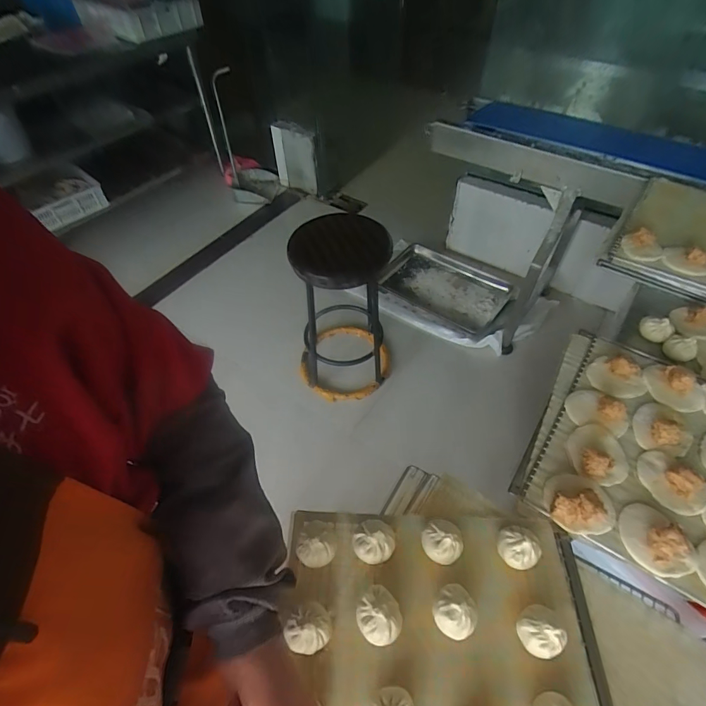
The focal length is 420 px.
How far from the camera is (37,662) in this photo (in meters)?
0.179

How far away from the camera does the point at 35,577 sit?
18.2cm

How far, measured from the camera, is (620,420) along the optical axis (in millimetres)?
676

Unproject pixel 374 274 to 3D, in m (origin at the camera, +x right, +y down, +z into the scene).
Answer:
(0.067, -0.248, 1.308)

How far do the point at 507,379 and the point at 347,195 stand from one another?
172.1 cm

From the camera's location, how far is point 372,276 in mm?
1313

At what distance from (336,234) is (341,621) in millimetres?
1099

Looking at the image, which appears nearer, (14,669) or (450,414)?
(14,669)

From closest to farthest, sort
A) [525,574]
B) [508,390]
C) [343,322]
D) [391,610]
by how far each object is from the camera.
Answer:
[391,610], [525,574], [508,390], [343,322]

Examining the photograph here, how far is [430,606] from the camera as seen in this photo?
53.5 cm

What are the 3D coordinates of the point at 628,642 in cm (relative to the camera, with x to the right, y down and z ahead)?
(34.1, 35.8, 51.4)

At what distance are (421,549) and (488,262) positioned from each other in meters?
1.798

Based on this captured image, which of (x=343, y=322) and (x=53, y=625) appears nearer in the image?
(x=53, y=625)

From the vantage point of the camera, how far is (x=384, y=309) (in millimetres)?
2003

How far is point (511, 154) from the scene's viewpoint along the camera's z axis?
127.5 cm

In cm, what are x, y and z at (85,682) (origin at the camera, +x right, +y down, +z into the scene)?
(-13.2, 16.3, 20.6)

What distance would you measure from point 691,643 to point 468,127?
138.0cm

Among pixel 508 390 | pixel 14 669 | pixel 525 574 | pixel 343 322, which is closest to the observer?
pixel 14 669

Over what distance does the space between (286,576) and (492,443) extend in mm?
1383

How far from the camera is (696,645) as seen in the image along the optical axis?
1.690ft

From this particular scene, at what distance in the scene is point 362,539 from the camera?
566 mm

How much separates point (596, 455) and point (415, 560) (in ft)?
1.021

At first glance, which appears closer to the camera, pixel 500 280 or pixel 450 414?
pixel 450 414
